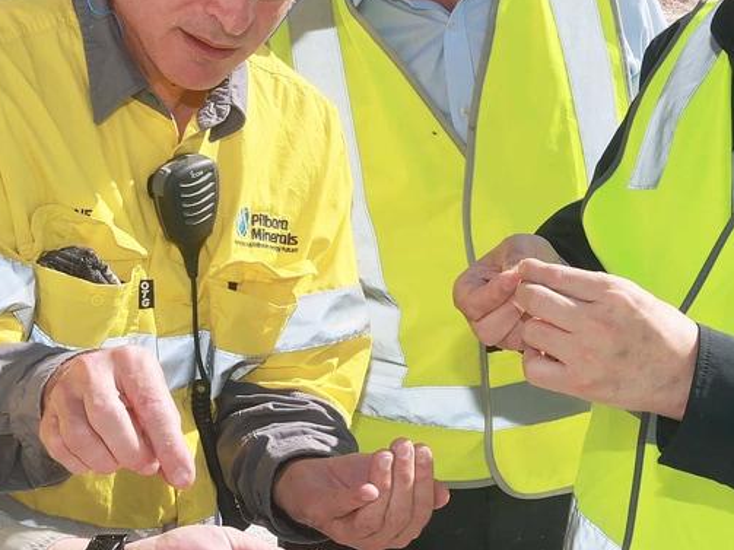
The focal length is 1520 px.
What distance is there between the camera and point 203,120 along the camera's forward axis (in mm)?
2649

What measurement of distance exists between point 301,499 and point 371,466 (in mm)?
136

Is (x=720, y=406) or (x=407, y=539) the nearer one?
(x=720, y=406)

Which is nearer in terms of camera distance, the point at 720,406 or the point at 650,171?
the point at 720,406

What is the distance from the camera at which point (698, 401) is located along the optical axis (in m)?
2.13

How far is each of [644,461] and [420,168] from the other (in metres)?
0.99

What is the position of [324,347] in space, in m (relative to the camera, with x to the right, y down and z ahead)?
(-0.08, 0.13, 2.85)

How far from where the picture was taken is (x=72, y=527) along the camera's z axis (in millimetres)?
2572

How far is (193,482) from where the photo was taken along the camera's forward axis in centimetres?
259

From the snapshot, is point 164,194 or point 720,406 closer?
point 720,406

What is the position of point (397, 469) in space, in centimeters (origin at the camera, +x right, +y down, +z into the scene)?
(5, 35, 277)

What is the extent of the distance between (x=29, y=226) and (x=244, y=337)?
1.47ft

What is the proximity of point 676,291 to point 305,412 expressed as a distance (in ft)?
2.34

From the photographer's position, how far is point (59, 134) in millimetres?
2513

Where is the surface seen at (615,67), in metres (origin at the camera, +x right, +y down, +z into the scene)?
(0.54, -0.45, 3.35)

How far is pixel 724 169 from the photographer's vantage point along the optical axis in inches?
94.4

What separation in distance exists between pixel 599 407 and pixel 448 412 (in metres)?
0.60

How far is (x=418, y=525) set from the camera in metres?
2.84

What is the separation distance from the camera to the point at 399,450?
279cm

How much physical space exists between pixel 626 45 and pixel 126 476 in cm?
155

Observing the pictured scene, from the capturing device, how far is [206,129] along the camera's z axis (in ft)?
8.71
